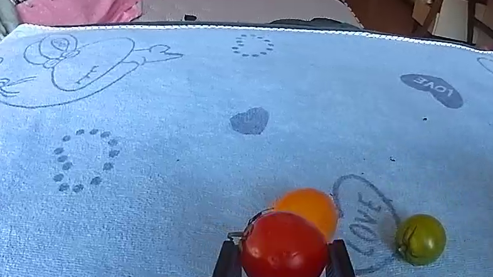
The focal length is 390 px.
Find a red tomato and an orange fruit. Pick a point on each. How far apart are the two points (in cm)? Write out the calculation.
Red tomato: pixel (285, 253), depth: about 11.1 cm
Orange fruit: pixel (306, 202), depth: about 20.0 cm
Gap in the image plane: about 1.2 cm
Depth gap = 20.0 - 11.1 = 8.9 cm
Straight-line distance = sqrt(gap in the image plane^2 + depth gap^2) = sqrt(1.2^2 + 8.9^2) = 9.0 cm
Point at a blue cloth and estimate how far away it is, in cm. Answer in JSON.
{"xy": [79, 177], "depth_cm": 23.0}
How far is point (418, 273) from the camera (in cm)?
20.6
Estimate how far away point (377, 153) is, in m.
0.29
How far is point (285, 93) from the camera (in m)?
0.35
